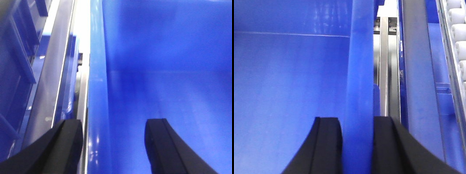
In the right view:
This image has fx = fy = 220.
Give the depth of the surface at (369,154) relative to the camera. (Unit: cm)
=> It's roughly 9.7 cm from the lens.
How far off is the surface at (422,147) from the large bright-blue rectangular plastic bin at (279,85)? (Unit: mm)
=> Estimated: 256 mm.
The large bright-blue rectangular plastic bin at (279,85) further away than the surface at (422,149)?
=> Yep.
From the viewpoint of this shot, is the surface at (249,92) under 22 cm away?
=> Nope.
